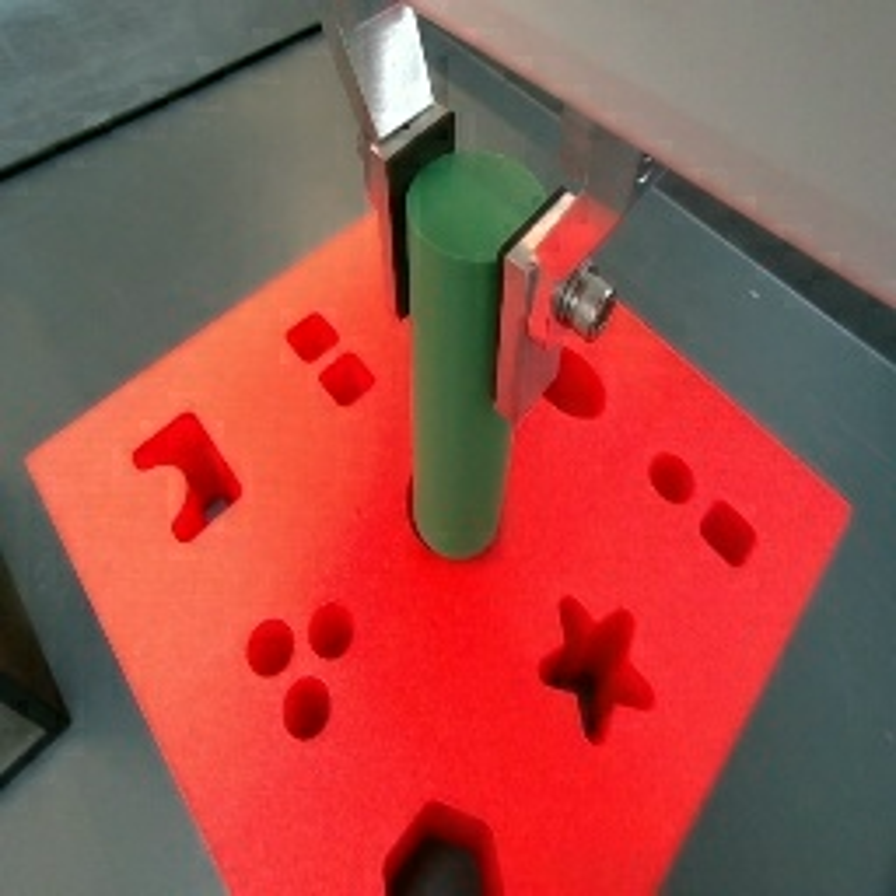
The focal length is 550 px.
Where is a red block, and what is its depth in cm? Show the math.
Position in the image: (327, 694)
Endpoints: (179, 785), (726, 401)
Size in pixels = √((726 − 179)² + (785 − 401)²) = 668 px
Physical size ≈ 23.1 cm
Distance = focal length × physical size ÷ size in pixels = 550 × 23.1 ÷ 668 = 19.0 cm
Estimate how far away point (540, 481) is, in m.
0.211
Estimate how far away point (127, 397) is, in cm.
22.1
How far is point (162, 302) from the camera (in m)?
0.313
